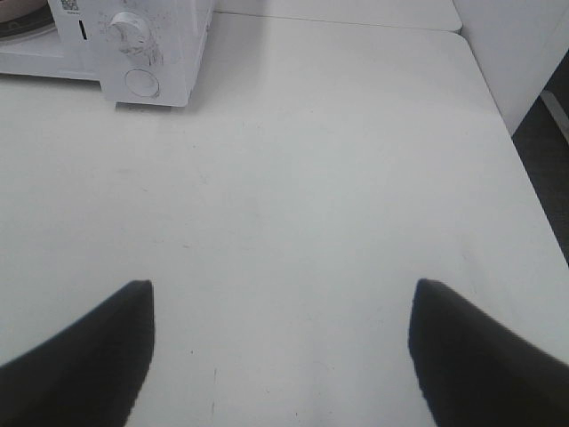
point (99, 374) or point (92, 192) farther away:
point (92, 192)
distance camera to point (537, 150) (cm):
161
depth to point (532, 66) (cm):
52
point (110, 20) camera distance (cm):
43
point (492, 113) camera distance (cm):
57
3D dist point (110, 20) to point (532, 66) (cm):
47
direct distance point (92, 192)–point (99, 374) (cm):
39
point (84, 364) depth from viewpoint (cm):
8
